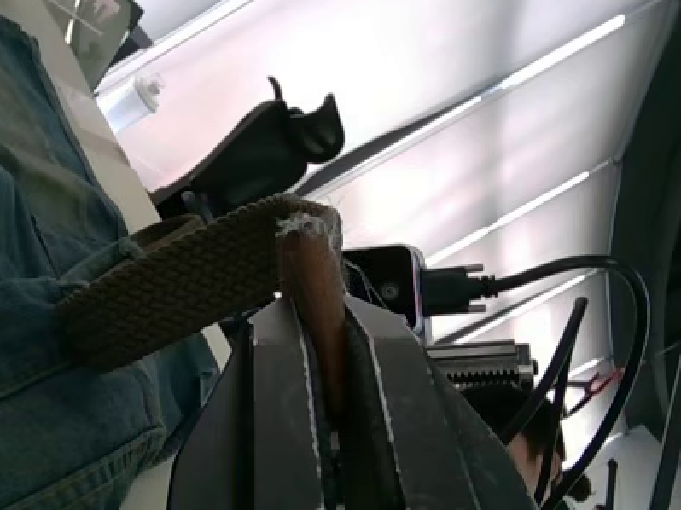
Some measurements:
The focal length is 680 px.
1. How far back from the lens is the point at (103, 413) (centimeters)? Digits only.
28.0
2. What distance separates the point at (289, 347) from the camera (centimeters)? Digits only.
7.9
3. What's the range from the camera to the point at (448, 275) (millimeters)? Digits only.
309
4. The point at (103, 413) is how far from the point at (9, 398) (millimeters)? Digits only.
51
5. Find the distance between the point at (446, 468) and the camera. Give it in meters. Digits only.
0.065
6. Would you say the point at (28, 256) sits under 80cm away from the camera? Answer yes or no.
Yes
